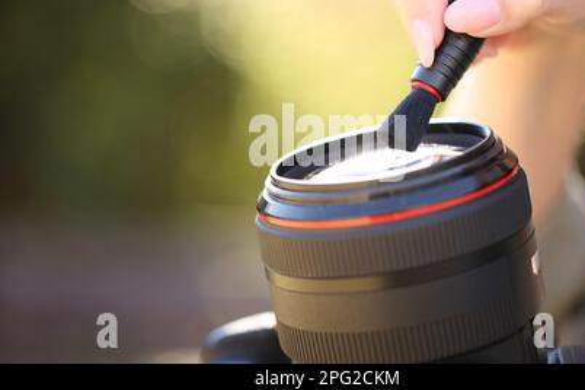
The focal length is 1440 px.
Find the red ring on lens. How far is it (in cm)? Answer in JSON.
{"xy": [387, 216], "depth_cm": 43.2}
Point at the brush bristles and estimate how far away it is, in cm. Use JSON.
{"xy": [409, 121], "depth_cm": 47.0}
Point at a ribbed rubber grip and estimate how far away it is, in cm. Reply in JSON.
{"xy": [450, 63], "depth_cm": 47.9}
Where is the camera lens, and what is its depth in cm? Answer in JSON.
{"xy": [402, 251], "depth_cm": 43.2}
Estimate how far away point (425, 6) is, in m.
0.483
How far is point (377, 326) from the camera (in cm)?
43.7
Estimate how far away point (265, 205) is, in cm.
46.1
